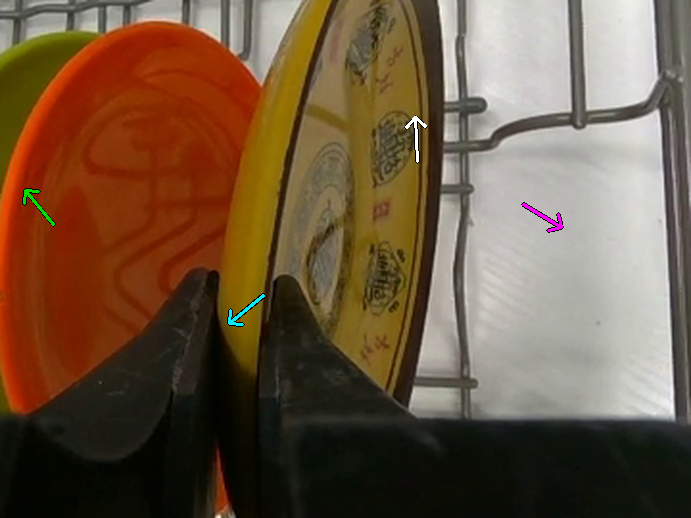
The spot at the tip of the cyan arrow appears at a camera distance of 0.112 m.
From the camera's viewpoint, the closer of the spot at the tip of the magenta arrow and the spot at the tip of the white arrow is the spot at the tip of the white arrow.
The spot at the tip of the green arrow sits 0.165 m from the camera.
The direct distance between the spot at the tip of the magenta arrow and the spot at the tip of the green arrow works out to 0.186 m.
